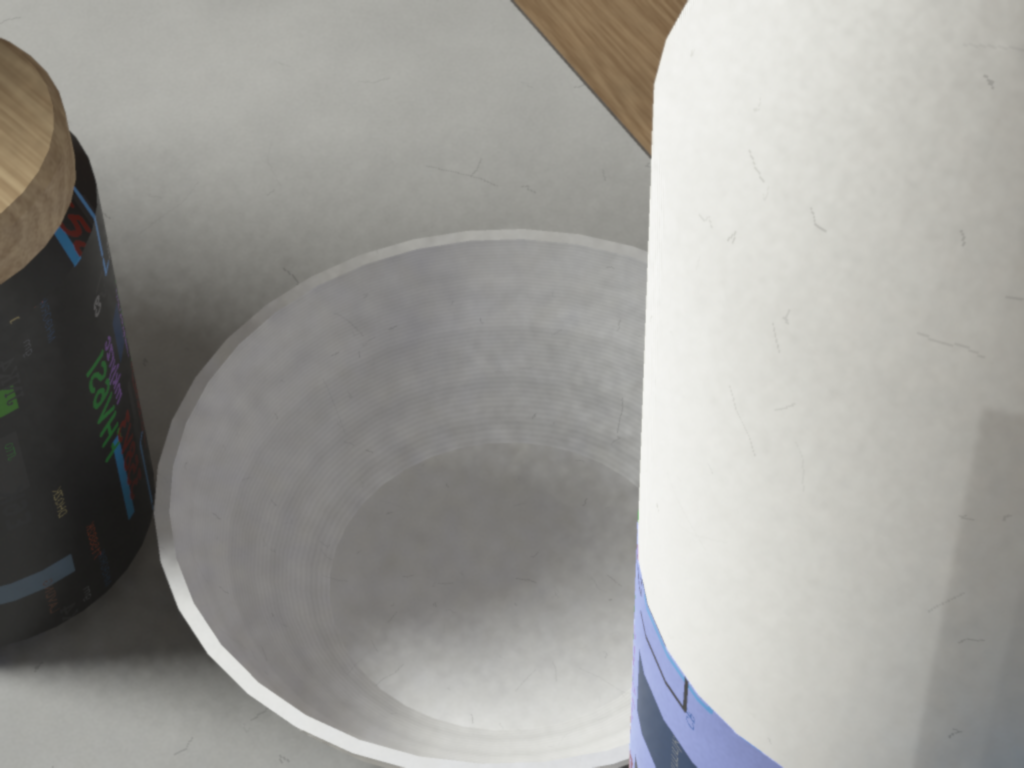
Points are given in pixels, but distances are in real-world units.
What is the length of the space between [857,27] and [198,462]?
0.926 feet

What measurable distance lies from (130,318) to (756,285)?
33.6 cm

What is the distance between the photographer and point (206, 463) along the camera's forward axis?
0.507m

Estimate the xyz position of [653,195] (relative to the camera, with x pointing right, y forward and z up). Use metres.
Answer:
(0.016, 0.280, 0.021)

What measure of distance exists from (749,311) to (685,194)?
1.5 centimetres

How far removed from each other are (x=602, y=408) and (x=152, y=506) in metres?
0.098

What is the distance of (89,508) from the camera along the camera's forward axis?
495 mm

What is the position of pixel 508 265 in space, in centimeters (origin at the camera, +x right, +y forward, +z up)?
(-0.1, 53.8, 2.6)

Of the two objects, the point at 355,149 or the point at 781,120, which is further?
the point at 355,149

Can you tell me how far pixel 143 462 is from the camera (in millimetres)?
517

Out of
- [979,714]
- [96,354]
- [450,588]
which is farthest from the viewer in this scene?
[450,588]

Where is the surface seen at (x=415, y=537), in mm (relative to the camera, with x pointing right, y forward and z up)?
(-20, 525, -32)

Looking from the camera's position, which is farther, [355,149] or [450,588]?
[355,149]

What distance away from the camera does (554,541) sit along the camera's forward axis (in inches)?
20.64

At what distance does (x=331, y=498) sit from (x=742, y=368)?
0.885 feet

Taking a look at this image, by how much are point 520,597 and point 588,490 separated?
3.2 cm

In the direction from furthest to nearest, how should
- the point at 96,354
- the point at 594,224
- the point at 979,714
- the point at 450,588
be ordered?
1. the point at 594,224
2. the point at 450,588
3. the point at 96,354
4. the point at 979,714

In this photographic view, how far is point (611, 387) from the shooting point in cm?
53.9

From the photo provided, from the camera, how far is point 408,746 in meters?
0.479

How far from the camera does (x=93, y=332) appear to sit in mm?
471

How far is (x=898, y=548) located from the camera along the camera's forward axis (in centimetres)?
26.9

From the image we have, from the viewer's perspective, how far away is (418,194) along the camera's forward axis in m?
0.598
